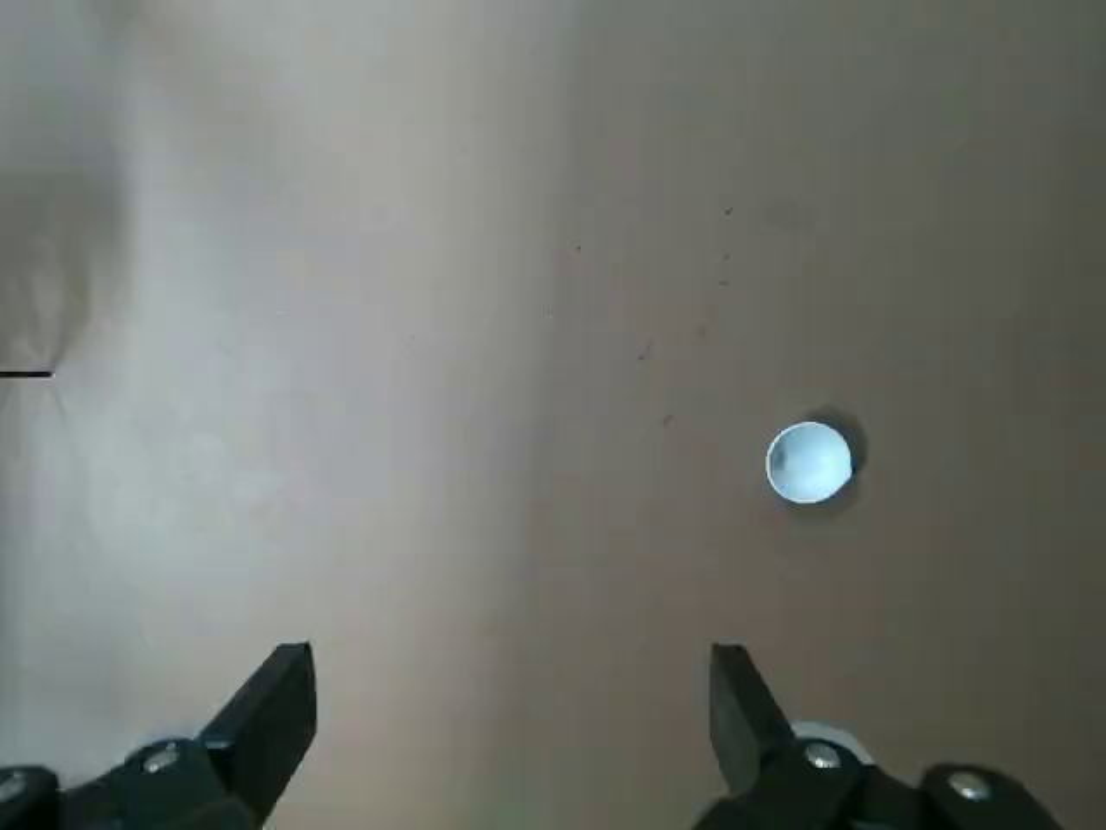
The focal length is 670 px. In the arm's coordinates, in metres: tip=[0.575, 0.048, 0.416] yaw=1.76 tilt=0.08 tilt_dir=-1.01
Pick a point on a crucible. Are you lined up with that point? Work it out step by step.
Crucible: pixel (807, 464)
Where the gripper would land: (585, 412)
Error right in the image ~ 0.183 m
Error up in the image ~ -0.041 m
Image right, in the arm's axes = (cos(yaw), sin(yaw)) = (cos(1.76), sin(1.76)) = (-0.188, 0.982)
Image up, in the arm's axes = (-sin(yaw), cos(yaw)) = (-0.982, -0.188)
Move = error right * image right + error up * image up = 0.183 * (-0.188, 0.982) + (-0.041) * (-0.982, -0.188) = (0.006, 0.187) m
New position = tip + move = (0.575, 0.048) + (0.006, 0.187) = (0.581, 0.235) m
Length of the move = sqrt(0.006**2 + 0.187**2) = 0.187 m
Lined up (within 0.02 m)? 0.187 >= 0.02, so no
